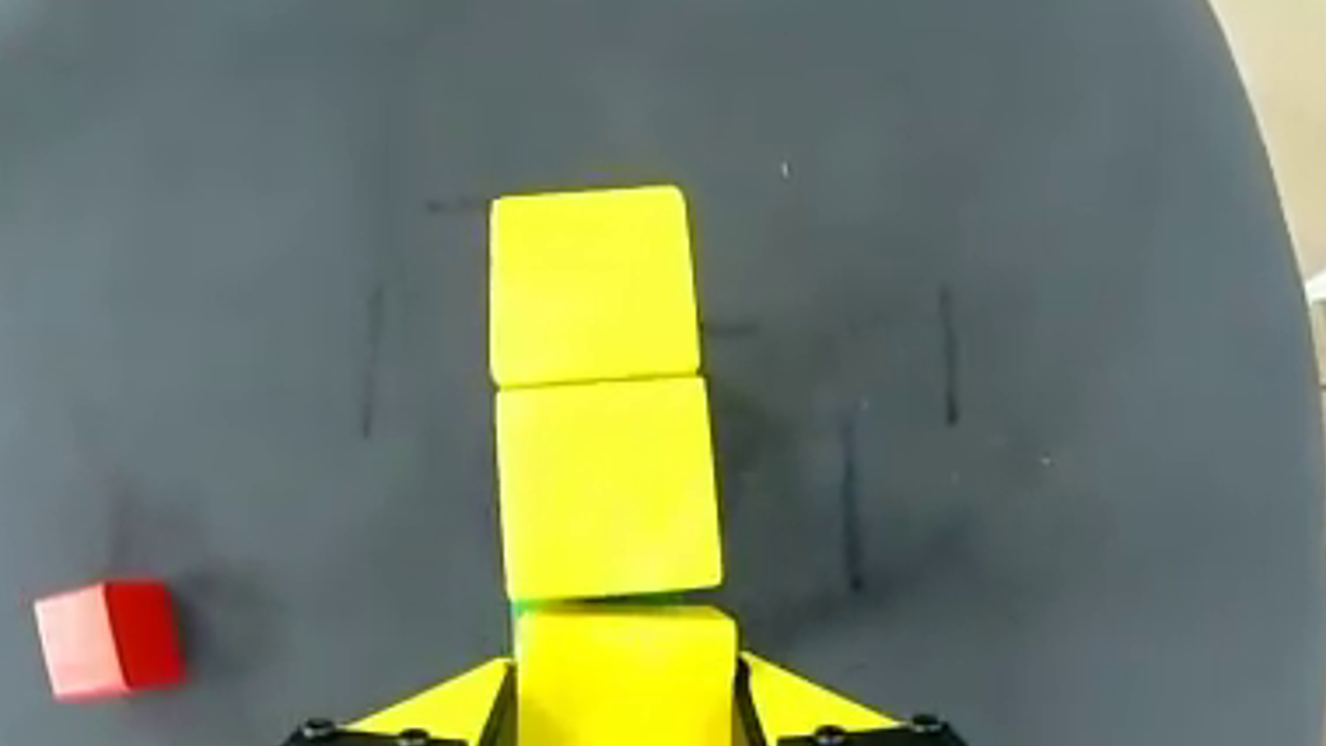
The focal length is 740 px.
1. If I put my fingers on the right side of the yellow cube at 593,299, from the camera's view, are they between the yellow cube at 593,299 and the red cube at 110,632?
no
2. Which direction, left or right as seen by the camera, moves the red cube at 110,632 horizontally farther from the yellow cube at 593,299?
left
